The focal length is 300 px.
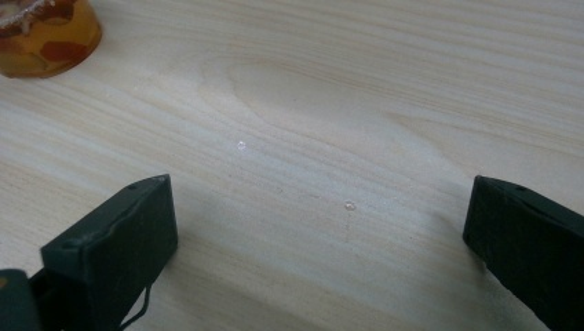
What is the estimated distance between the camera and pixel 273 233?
0.317 ft

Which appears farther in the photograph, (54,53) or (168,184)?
(54,53)

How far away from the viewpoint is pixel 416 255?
0.093 meters

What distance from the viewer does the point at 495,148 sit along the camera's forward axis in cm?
11.1

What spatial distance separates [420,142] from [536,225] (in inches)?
2.11

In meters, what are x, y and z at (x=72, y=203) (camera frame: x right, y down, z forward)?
(-0.075, 0.013, 0.102)

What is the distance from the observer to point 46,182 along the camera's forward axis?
0.106 m

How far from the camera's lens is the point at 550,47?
134 millimetres

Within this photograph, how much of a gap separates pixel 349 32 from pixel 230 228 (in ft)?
0.340

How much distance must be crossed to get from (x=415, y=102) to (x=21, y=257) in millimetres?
148

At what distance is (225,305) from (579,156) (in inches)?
5.27

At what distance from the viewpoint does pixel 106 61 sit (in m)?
0.132

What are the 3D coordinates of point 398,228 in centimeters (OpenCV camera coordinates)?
(3.5, 2.1, 9.7)

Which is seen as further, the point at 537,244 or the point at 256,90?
the point at 256,90

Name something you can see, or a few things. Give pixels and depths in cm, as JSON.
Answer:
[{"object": "cup", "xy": [42, 35], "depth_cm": 11.7}]

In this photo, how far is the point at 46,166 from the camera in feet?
0.356

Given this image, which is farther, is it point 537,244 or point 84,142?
point 84,142

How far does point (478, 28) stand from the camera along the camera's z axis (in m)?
0.140
